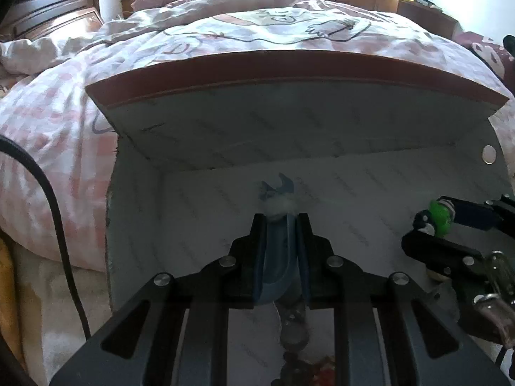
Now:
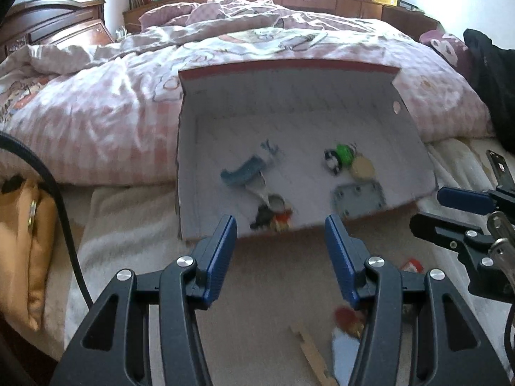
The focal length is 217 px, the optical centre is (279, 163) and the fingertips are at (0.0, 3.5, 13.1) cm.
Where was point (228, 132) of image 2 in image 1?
[217, 197]
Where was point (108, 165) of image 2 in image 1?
[43, 239]
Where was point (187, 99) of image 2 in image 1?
[125, 143]
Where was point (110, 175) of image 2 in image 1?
[49, 252]
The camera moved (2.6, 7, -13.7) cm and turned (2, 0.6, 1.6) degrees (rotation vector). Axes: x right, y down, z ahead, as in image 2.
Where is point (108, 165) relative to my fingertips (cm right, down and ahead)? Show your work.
Same point in image 1: (43, 239)
Lens distortion: too large to triangulate
Estimated depth ≈ 22.3 cm
Right of the camera ≈ -22.7 cm
Down from the camera ≈ 0.3 cm
From the fingertips = (right, down, depth) - fingertips = (-22.7, 0.3, 22.3) - (0.0, 3.5, 13.1) = (-22.7, -3.2, 9.2) cm
Between the fingers? no
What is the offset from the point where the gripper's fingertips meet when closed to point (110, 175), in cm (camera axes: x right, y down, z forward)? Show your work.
Same point in image 1: (49, 252)
Lens distortion: too large to triangulate
Estimated depth ≈ 22.7 cm
Right of the camera ≈ -22.6 cm
Down from the camera ≈ 1.6 cm
From the fingertips = (right, down, depth) - fingertips = (-22.6, 1.6, 22.7) - (0.0, 3.5, 13.1) = (-22.6, -1.9, 9.6) cm
Between the fingers? no
